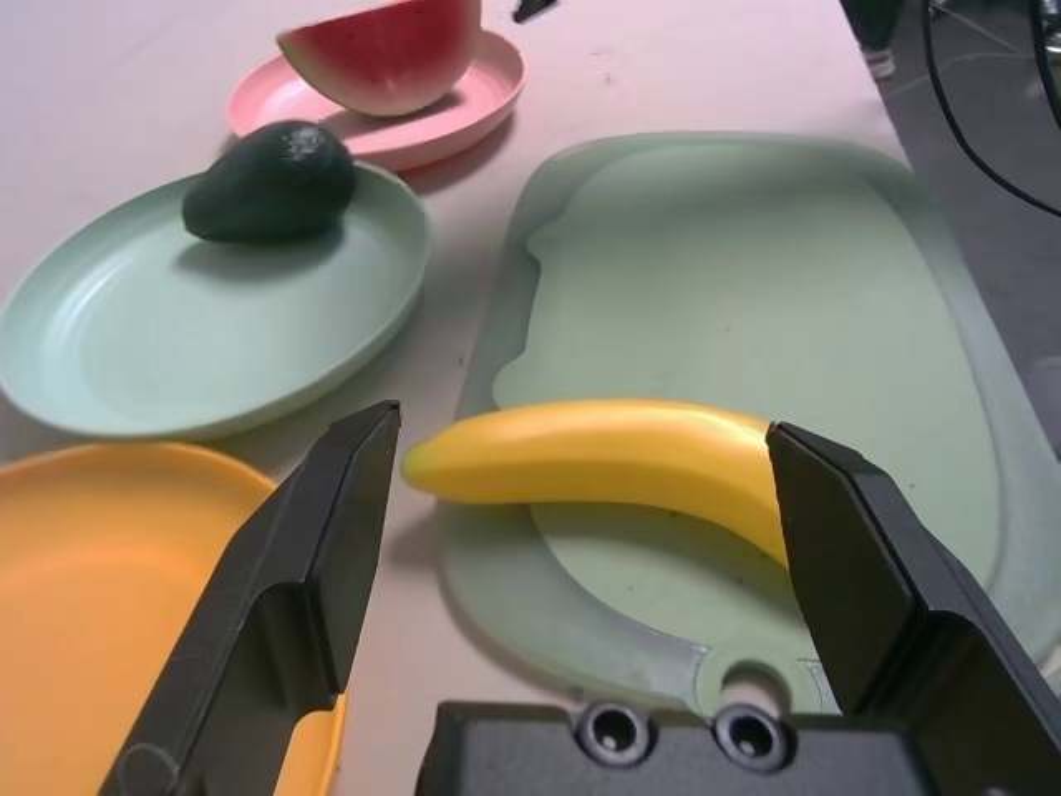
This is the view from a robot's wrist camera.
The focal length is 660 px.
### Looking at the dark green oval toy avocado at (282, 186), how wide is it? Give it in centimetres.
about 7.9 centimetres

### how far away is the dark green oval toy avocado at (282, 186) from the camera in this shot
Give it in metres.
about 0.322 metres

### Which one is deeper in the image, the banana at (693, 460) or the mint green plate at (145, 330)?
the mint green plate

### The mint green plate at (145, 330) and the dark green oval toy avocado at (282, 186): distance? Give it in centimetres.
about 9.7 centimetres

